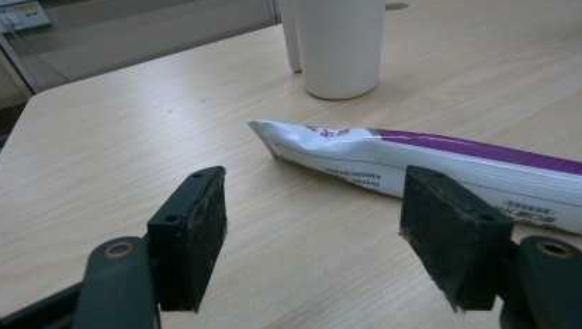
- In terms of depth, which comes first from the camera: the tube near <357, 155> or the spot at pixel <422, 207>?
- The spot at pixel <422, 207>.
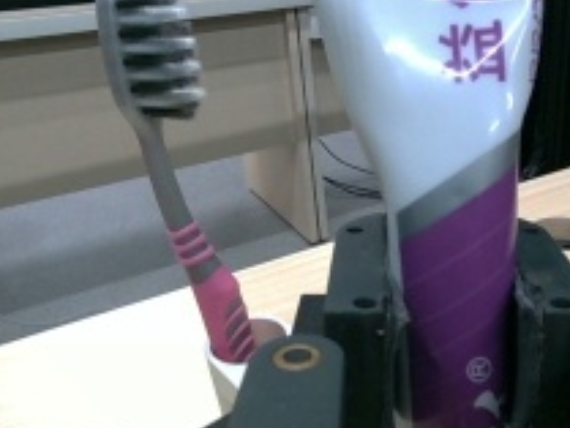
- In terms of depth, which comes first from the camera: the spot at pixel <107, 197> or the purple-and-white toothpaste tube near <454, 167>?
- The purple-and-white toothpaste tube near <454, 167>.
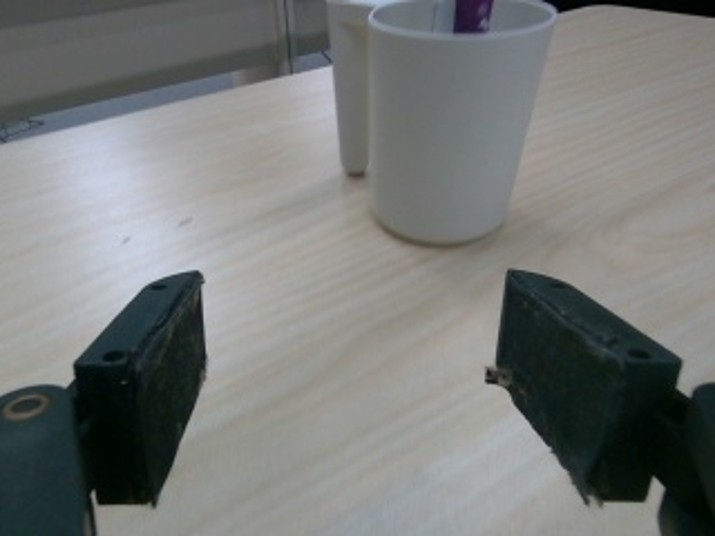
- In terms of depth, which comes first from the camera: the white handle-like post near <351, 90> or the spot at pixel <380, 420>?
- The spot at pixel <380, 420>.
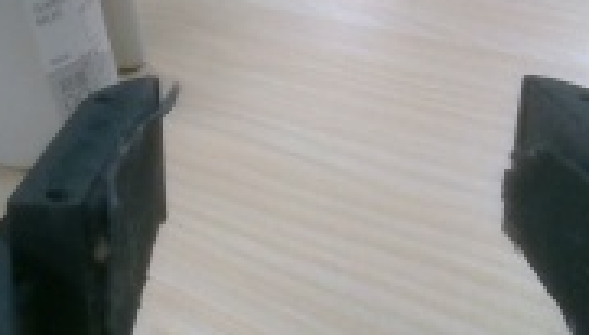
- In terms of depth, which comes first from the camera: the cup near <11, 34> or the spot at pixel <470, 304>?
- The spot at pixel <470, 304>.
